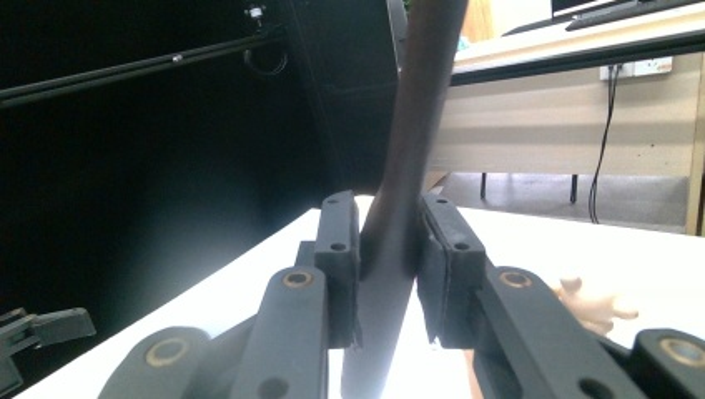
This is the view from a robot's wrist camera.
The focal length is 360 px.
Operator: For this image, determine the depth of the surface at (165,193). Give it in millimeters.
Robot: ~1238mm
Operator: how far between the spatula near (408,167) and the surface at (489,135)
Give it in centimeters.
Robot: ~153.4cm
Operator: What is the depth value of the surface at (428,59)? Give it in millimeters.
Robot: ~71mm
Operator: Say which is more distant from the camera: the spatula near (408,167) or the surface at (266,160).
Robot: the surface at (266,160)
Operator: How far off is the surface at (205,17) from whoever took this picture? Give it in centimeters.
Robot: ~128.7cm
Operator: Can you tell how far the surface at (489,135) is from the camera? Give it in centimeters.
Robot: ~148.7cm
